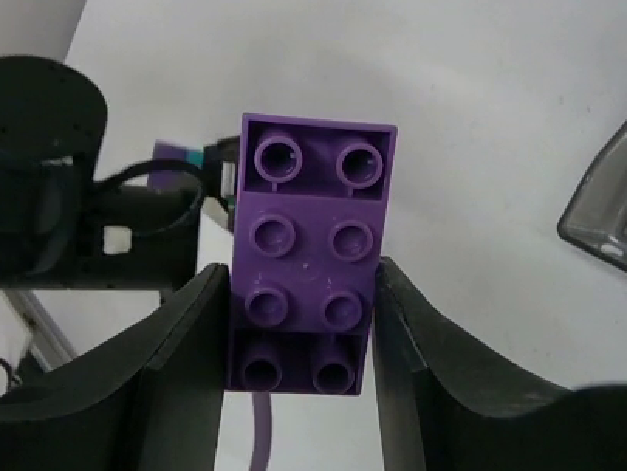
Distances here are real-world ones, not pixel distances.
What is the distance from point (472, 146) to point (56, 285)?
0.782 feet

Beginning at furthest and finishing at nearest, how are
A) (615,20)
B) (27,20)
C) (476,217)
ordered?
1. (27,20)
2. (476,217)
3. (615,20)

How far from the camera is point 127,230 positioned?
0.30 metres

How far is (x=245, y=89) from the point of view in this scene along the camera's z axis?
1.583ft

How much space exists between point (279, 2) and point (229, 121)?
0.10 m

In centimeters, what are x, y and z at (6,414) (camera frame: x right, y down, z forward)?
(-3.0, 1.8, 6.2)

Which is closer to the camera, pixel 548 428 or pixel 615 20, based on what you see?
pixel 548 428

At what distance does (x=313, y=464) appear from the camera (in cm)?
41.6

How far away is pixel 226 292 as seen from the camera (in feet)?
0.44

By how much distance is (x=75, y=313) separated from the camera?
2.017ft

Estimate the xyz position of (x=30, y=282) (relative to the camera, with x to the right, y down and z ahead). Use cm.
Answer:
(-13.4, 2.2, 29.2)

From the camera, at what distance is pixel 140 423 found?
0.246 feet

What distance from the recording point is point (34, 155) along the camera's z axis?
0.744ft

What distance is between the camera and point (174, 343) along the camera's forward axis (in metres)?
0.10

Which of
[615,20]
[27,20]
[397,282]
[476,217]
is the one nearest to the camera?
[397,282]

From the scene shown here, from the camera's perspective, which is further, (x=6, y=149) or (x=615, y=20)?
(x=615, y=20)

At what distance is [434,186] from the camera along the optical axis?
371 millimetres

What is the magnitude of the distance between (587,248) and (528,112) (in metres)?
0.11

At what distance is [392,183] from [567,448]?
35.8cm

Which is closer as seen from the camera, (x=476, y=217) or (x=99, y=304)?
(x=476, y=217)

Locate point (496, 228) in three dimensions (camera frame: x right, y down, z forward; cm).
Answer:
(10.3, -0.4, 34.5)
